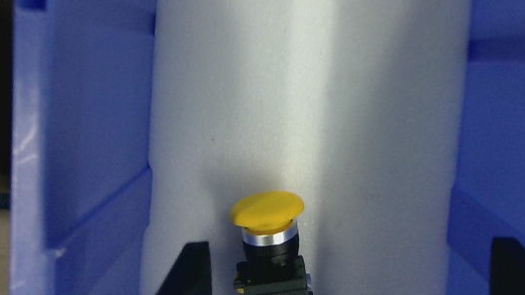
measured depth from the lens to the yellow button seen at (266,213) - 25cm
